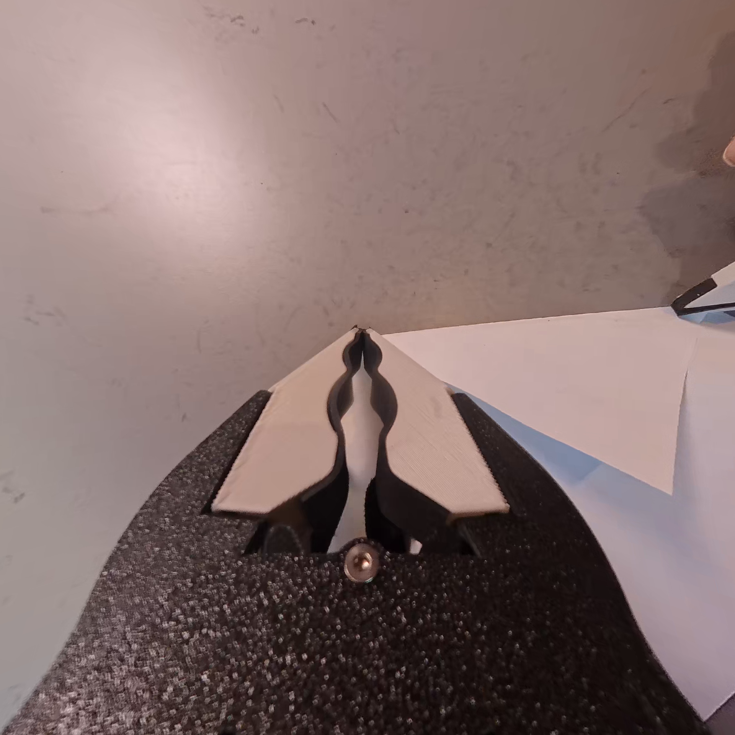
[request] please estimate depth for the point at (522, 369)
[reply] 0.150 m
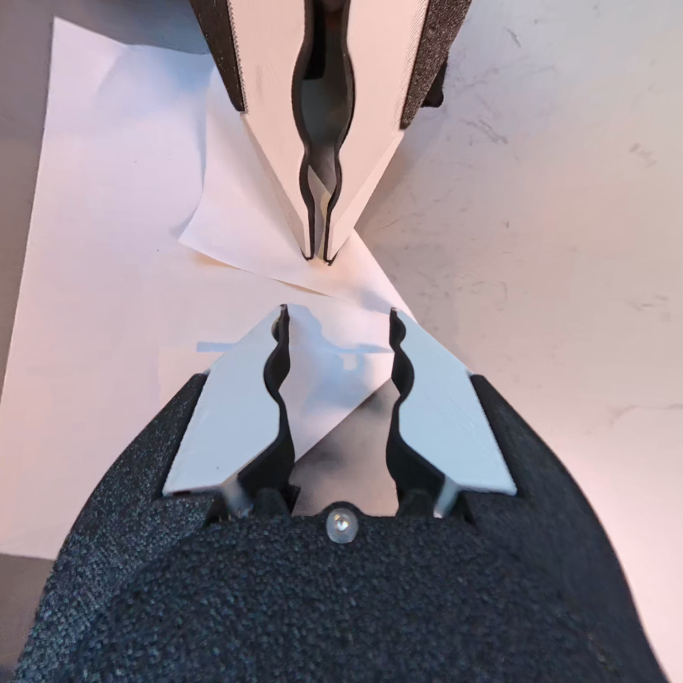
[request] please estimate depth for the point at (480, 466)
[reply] 0.066 m
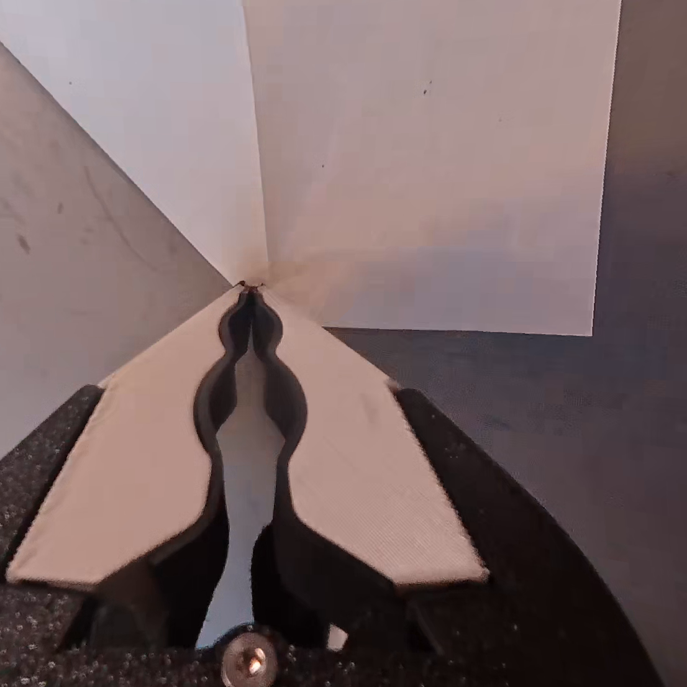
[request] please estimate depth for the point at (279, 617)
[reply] 0.167 m
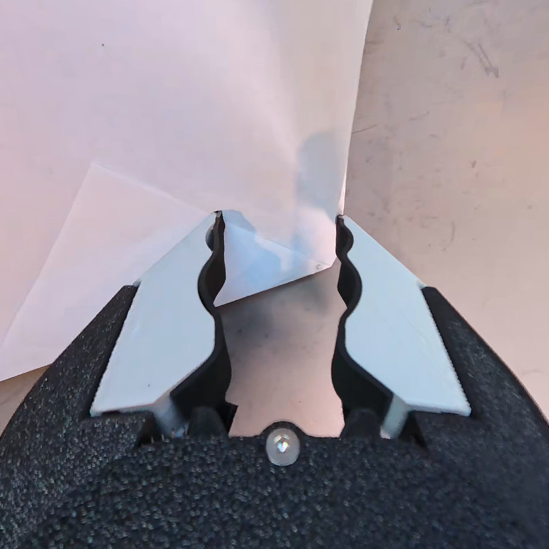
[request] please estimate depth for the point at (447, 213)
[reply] 0.159 m
